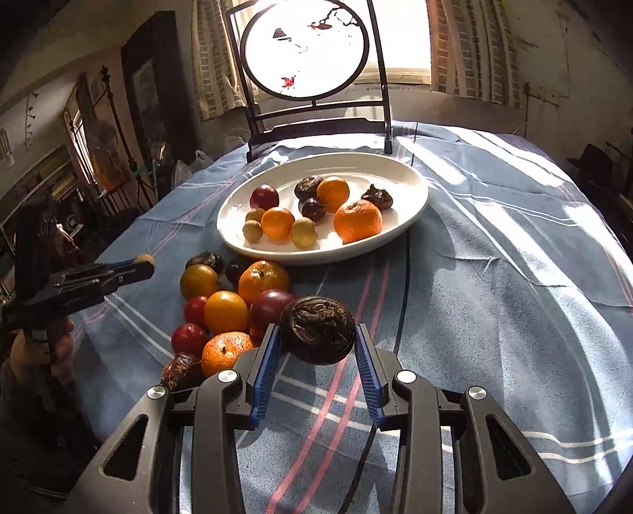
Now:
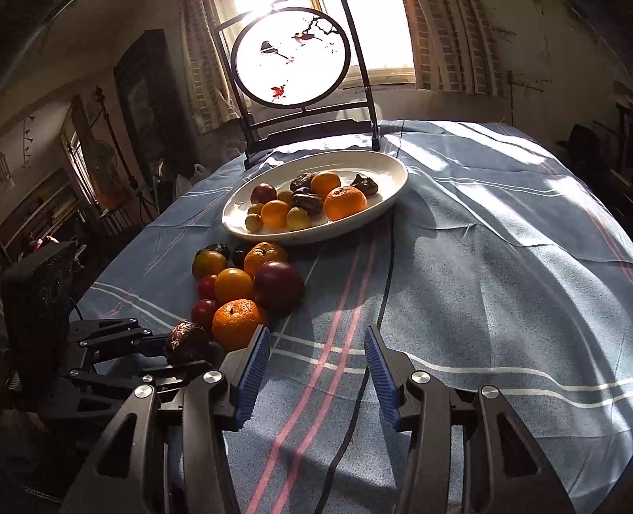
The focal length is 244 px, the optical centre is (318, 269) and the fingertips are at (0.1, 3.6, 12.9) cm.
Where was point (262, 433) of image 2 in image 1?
[259, 488]
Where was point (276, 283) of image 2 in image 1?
[274, 317]
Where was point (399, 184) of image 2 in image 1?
[419, 203]
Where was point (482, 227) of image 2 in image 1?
[506, 263]
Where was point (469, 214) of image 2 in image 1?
[491, 245]
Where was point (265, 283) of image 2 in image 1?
[262, 316]
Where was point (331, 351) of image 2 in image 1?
[334, 400]
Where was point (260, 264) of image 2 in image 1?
[257, 292]
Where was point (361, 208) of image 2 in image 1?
[376, 229]
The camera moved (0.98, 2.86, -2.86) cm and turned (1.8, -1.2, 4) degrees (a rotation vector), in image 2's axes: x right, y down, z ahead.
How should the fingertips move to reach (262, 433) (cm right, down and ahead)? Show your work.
Match in image 1: (259, 488)
Lens distortion: too large to triangulate
Estimated depth ≈ 11.5 cm
Right of the camera ≈ -3.2 cm
Down from the camera ≈ 9.5 cm
From the fingertips = (right, down, depth) - fingertips = (-3.2, 9.5, 11.5) - (0.1, 3.6, 12.9) = (-3.3, 5.9, -1.4) cm
Would closing now pinch that exact spot? no
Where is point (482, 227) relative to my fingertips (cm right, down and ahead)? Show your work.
Match in image 1: (506, 263)
Lens distortion: too large to triangulate
Estimated depth ≈ 19.5 cm
Right of the camera ≈ 15.9 cm
Down from the camera ≈ -4.0 cm
From the fingertips = (right, down, depth) - fingertips = (15.9, -4.0, 19.5) - (0.1, 3.6, 12.9) = (15.8, -7.6, 6.6) cm
Would closing now pinch that exact spot? no
